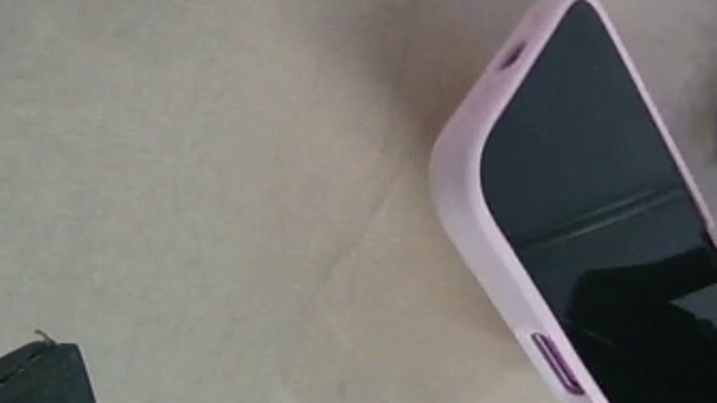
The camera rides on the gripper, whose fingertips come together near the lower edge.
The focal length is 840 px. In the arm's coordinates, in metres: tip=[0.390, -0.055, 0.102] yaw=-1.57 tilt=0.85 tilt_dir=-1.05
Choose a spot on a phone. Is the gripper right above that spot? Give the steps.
Phone: at (570, 205)
Going straight down, the gripper lands at: (133, 250)
Error right in the picture: about 0.076 m
Error up in the picture: about 0.004 m
Picture right, in the arm's axes = (cos(yaw), sin(yaw)) = (cos(-1.57), sin(-1.57)) = (0.001, -1.000)
Picture up, in the arm's axes = (-sin(yaw), cos(yaw)) = (1.000, 0.001)
Move = error right * picture right + error up * picture up = 0.076 * (0.001, -1.000) + 0.004 * (1.000, 0.001) = (0.004, -0.076) m
New position = tip + move = (0.390, -0.055) + (0.004, -0.076) = (0.394, -0.131) m
Length of the move = sqrt(0.004^2 + (-0.076)^2) = 0.076 m
Lined up (within 0.02 m)? 0.076 >= 0.02, so no
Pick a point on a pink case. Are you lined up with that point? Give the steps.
Pink case: at (457, 192)
Going straight down, the gripper lands at: (133, 250)
Error right in the picture: about 0.041 m
Error up in the picture: about 0.011 m
Picture right, in the arm's axes = (cos(yaw), sin(yaw)) = (cos(-1.57), sin(-1.57)) = (0.001, -1.000)
Picture up, in the arm's axes = (-sin(yaw), cos(yaw)) = (1.000, 0.001)
Move = error right * picture right + error up * picture up = 0.041 * (0.001, -1.000) + 0.011 * (1.000, 0.001) = (0.011, -0.041) m
New position = tip + move = (0.390, -0.055) + (0.011, -0.041) = (0.401, -0.096) m
Length of the move = sqrt(0.011^2 + (-0.041)^2) = 0.042 m
Lined up (within 0.02 m)? 0.042 >= 0.02, so no
